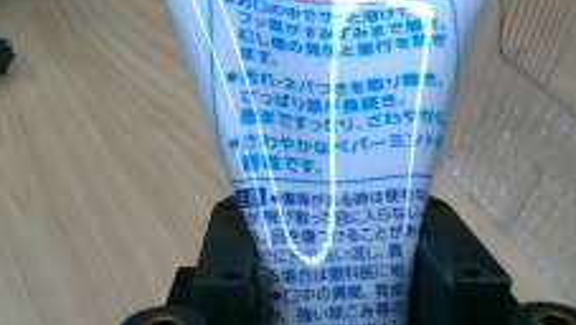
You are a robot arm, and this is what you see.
What's the z-distance of pixel column 328, row 311 from the camera? Round it.
Answer: From the viewpoint of this photo, pixel column 328, row 311 is 8 cm away.
What's the depth to pixel column 369, row 52? Round it.
Answer: Measured from the camera, pixel column 369, row 52 is 8 cm away.
Tell me how far into the scene pixel column 320, row 171 sits, measured from the camera. Round it.
Answer: Pixel column 320, row 171 sits 8 cm from the camera.
Give me the range from the camera to pixel column 247, row 300. Round it.
Answer: The scene depth at pixel column 247, row 300 is 7 cm.
what is distance of pixel column 262, row 209 to the camera
Round it.
Answer: In this image, the depth of pixel column 262, row 209 is roughly 8 cm.
Camera distance of pixel column 427, row 275? Round it.
Answer: By my estimate, pixel column 427, row 275 is 8 cm from the camera.
